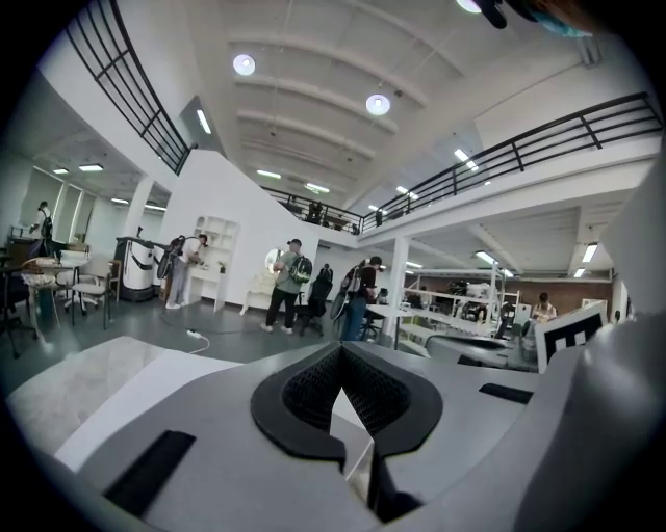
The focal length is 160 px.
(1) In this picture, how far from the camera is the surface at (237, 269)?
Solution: The camera is 134.4 inches from the surface at (237, 269).
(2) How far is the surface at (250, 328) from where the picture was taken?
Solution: The surface at (250, 328) sits about 101.1 inches away.
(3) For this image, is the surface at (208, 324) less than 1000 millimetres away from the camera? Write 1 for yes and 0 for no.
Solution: 0
